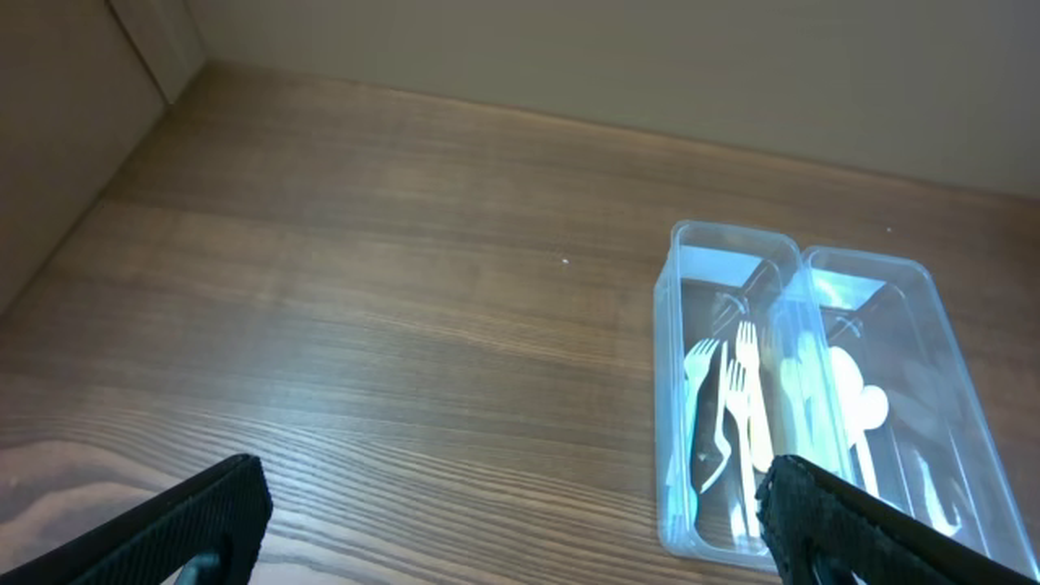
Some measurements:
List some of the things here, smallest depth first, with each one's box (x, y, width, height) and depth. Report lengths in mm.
- clear plastic bin: [804, 247, 236, 331], 500 mm
- white plastic fork: [726, 362, 34, 176], 540 mm
- white plastic spoon: [856, 385, 33, 46], 545 mm
- white plastic spoon: [830, 346, 49, 151], 558 mm
- white plastic fork: [684, 338, 36, 55], 561 mm
- white plastic fork: [734, 320, 40, 153], 570 mm
- clear plastic bin: [655, 223, 197, 347], 599 mm

